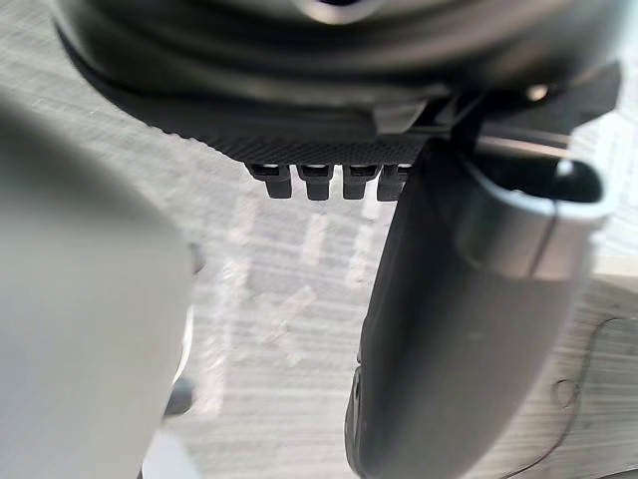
- What's the range from the camera to the spot at (209, 138)? Measure in cm. Leave out the unit.
= 6.5
- Depth to the spot at (35, 373), please. Measure in cm. Leave out the unit.
= 15.6
- How far into the scene is the spot at (374, 410), counting from the camera? Measure in cm. Leave out the unit.
= 6.8
- How long would a straight line from the spot at (267, 175) to the spot at (319, 324) be? Measure in cm. Leave out the unit.
= 62.5
- Need the closer of the spot at (216, 390) and the spot at (313, 187) to the camera.
= spot at (313, 187)
- Of the spot at (267, 175) and the spot at (319, 324), which lies nearer to the camera?
= spot at (267, 175)
- Between the spot at (209, 138) and the spot at (35, 373), how far is it? Measure in cm. Leave out the unit.
= 18.4
